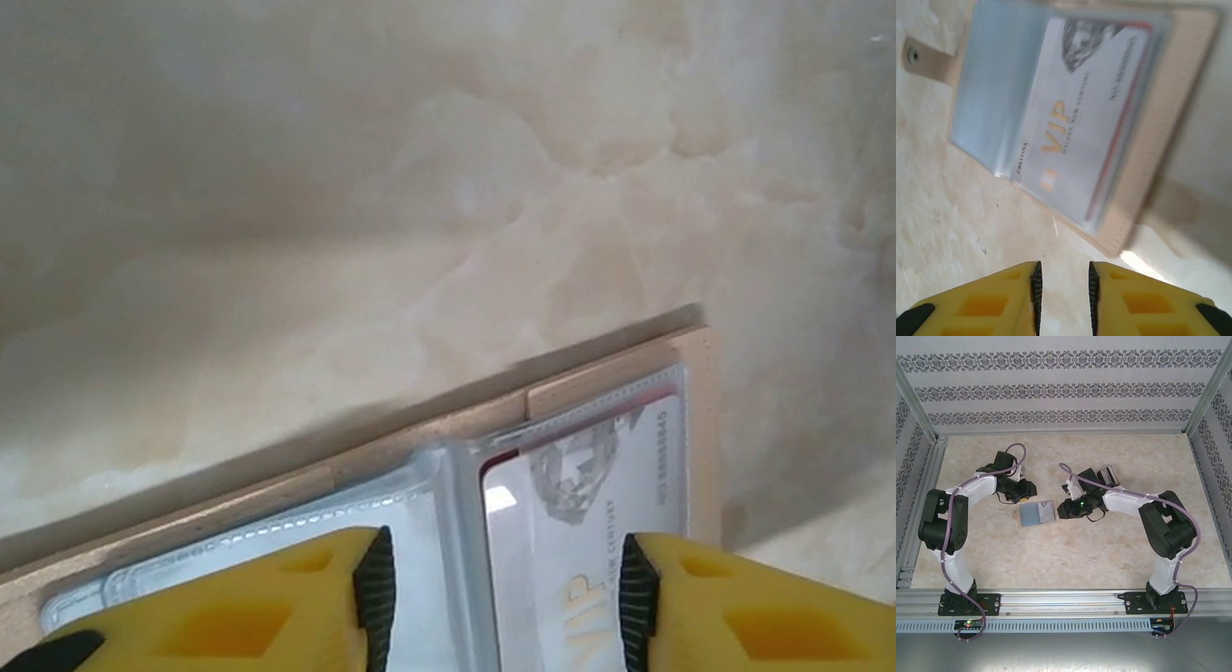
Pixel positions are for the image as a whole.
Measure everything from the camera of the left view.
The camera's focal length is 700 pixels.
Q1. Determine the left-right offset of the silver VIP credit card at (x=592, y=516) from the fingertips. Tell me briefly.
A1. Roughly 1.9 centimetres to the right for the silver VIP credit card at (x=592, y=516).

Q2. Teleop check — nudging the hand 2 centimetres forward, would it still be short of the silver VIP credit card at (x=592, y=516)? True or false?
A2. true

